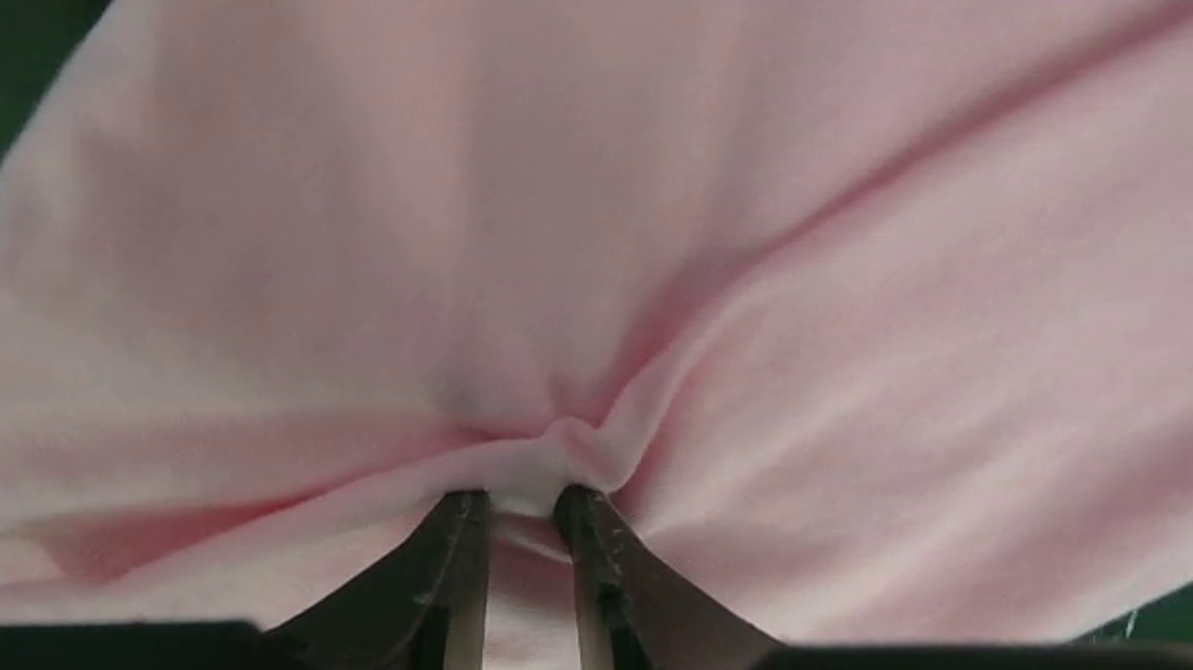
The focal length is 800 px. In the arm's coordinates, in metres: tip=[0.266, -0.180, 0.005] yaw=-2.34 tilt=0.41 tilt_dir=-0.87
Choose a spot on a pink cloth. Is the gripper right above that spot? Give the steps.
Pink cloth: at (766, 225)
Where the gripper would land: (534, 509)
Offset right in the image ~ 0.036 m
Offset up in the image ~ 0.055 m
Image right, in the arm's axes = (cos(yaw), sin(yaw)) = (cos(-2.34), sin(-2.34)) = (-0.696, -0.718)
Image up, in the arm's axes = (-sin(yaw), cos(yaw)) = (0.718, -0.696)
Move = offset right * image right + offset up * image up = 0.036 * (-0.696, -0.718) + 0.055 * (0.718, -0.696) = (0.014, -0.064) m
Target = tip + move = (0.266, -0.180) + (0.014, -0.064) = (0.280, -0.244) m
Length of the move = sqrt(0.014**2 + (-0.064)**2) = 0.066 m
Lined up (within 0.02 m)? 0.066 >= 0.02, so no
